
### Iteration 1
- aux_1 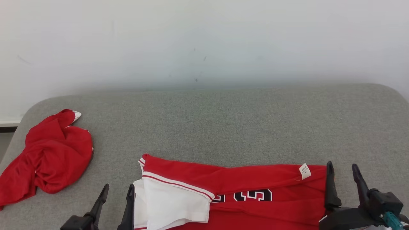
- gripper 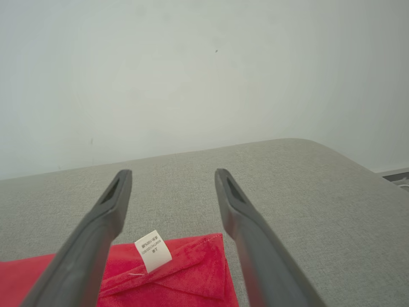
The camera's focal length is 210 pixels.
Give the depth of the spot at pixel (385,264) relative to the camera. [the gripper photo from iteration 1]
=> 21.8 cm

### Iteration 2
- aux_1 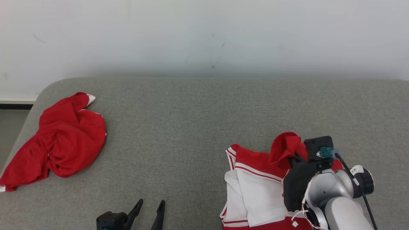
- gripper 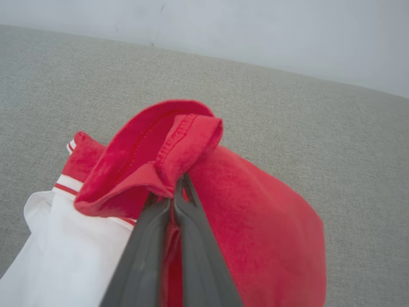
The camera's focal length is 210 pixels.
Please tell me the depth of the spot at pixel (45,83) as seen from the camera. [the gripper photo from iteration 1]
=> 47.6 cm
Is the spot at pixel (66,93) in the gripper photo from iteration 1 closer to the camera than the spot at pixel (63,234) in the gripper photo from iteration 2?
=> No
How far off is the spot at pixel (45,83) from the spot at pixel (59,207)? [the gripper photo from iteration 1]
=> 36.7 cm
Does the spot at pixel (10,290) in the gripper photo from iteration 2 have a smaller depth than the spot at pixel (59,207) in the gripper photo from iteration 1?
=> Yes
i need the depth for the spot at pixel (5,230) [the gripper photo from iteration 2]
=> 16.2 cm
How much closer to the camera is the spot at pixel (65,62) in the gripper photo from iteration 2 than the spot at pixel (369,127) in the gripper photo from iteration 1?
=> 47.5 cm
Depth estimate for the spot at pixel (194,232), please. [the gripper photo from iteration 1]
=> 24.6 cm
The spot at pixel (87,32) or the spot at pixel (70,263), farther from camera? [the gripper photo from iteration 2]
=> The spot at pixel (87,32)
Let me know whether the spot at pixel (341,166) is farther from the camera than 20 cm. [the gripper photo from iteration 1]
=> Yes
